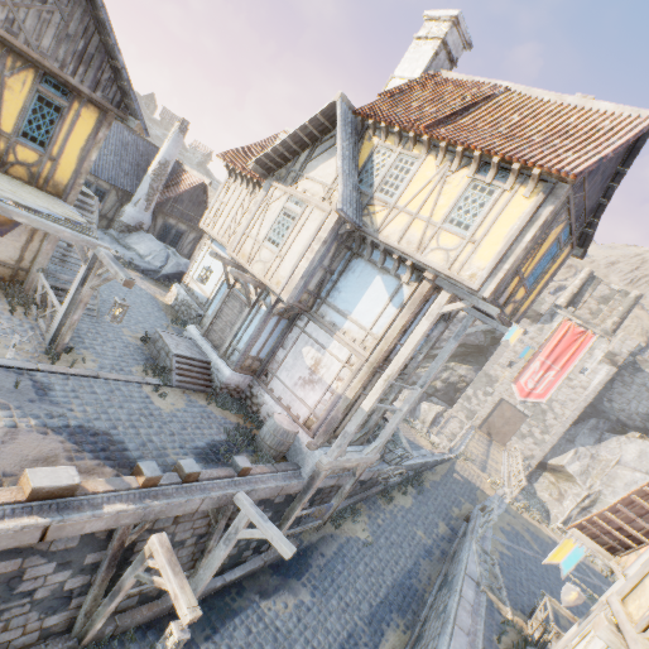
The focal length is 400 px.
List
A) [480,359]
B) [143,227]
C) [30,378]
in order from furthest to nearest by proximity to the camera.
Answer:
[480,359], [143,227], [30,378]

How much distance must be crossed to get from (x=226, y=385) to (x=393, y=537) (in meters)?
9.23

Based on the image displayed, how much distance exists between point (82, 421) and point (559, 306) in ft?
141

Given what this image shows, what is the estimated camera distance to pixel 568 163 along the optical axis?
954 centimetres

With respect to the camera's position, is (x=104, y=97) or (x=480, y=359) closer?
(x=104, y=97)

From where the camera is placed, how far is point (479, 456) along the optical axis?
1169 inches

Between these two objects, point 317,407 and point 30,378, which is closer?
point 30,378

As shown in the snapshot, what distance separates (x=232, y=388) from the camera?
13347mm

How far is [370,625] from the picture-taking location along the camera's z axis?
1185 cm

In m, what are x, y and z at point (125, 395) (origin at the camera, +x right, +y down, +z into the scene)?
(-5.18, 1.86, 10.06)

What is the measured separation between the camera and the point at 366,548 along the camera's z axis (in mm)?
14622

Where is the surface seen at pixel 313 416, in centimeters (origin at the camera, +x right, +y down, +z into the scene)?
(-36, 284, 1233)

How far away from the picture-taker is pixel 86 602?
713 cm

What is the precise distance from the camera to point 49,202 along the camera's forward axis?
10012 millimetres

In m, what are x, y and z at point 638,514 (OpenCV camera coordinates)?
(6.59, 4.03, 8.84)

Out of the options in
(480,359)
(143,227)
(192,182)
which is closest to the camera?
(143,227)

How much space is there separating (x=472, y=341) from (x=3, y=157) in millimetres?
42430

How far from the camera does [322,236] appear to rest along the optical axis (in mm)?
12235

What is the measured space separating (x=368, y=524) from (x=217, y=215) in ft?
47.6

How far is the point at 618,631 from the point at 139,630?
8911mm

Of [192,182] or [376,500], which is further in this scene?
[192,182]

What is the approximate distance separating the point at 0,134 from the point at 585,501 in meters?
45.4

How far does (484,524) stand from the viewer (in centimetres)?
1598
